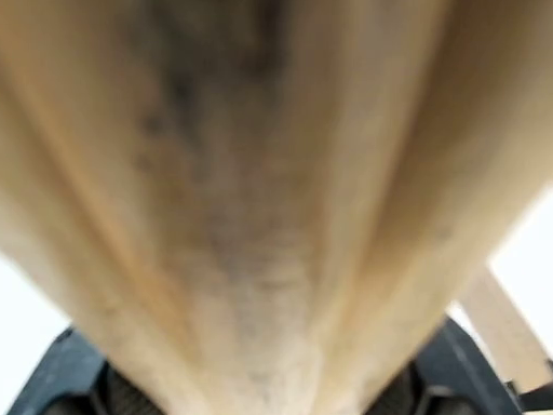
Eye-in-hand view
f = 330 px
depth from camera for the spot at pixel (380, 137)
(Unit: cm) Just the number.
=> 4.6
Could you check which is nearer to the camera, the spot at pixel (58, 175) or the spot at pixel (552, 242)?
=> spot at pixel (58, 175)
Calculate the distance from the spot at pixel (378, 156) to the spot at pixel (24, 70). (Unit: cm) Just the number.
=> 4.8
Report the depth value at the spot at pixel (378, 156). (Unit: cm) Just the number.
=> 4.6
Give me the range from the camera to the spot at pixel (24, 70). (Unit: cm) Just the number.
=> 4.3
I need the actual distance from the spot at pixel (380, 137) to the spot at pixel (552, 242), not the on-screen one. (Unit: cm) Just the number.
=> 52.8
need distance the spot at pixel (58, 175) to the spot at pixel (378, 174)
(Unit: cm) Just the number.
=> 4.5
